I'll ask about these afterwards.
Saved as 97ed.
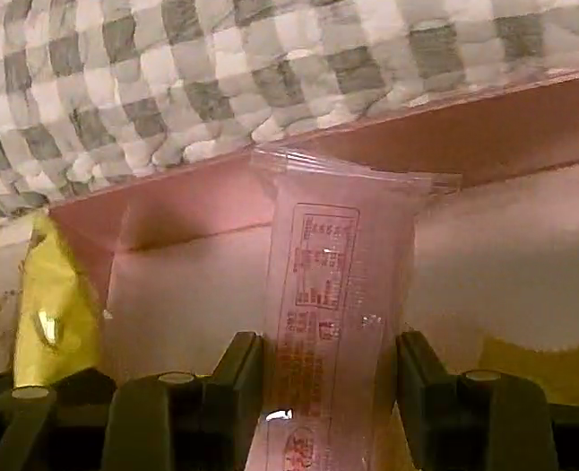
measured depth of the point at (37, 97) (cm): 28.2
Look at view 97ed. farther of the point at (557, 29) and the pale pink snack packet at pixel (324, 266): point at (557, 29)
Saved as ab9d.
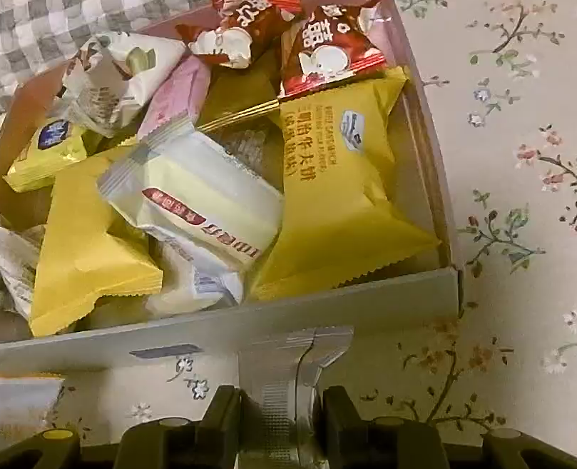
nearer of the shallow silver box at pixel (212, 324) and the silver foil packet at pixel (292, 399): silver foil packet
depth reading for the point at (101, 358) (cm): 23.2
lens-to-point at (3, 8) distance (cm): 34.8
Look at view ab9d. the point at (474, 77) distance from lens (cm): 26.8
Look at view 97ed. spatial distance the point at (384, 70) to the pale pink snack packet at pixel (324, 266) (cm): 11.8
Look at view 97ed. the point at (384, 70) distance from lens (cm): 23.3
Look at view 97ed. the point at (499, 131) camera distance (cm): 19.3
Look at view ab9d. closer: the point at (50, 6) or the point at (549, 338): point at (549, 338)
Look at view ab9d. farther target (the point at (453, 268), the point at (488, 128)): point at (488, 128)
